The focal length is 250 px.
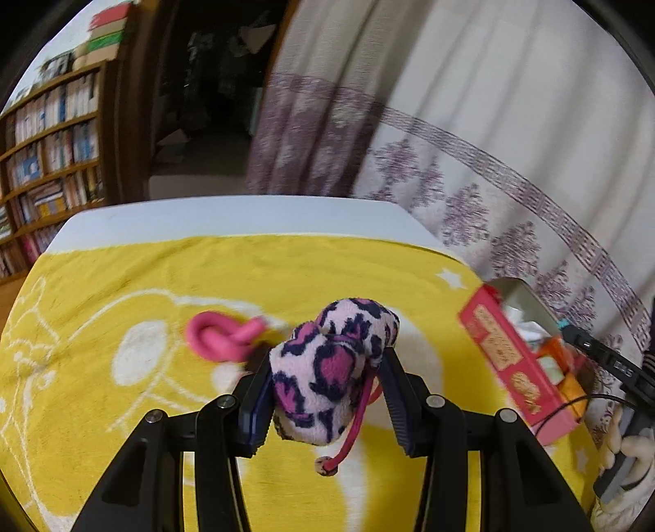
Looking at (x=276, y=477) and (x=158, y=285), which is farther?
(x=158, y=285)

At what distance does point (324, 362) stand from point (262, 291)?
20.4 centimetres

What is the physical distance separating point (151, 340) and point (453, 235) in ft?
1.751

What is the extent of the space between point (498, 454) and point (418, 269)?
1.186 feet

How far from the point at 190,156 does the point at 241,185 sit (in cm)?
107.6

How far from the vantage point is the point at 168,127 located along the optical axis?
2091 millimetres

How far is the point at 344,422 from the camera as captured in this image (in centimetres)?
9.1

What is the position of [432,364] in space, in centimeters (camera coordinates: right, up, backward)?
(11.3, -8.4, -25.4)

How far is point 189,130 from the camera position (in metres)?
2.456

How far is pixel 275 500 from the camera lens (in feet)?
0.417

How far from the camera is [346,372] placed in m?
0.088

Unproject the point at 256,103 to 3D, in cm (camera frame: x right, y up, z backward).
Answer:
(-102.4, 253.0, -266.0)

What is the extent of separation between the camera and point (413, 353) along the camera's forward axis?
260 millimetres

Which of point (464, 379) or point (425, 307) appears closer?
point (464, 379)

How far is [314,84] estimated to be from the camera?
1.456 feet

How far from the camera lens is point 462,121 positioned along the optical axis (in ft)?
1.309

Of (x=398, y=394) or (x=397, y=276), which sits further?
(x=397, y=276)

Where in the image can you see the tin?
[516, 360]
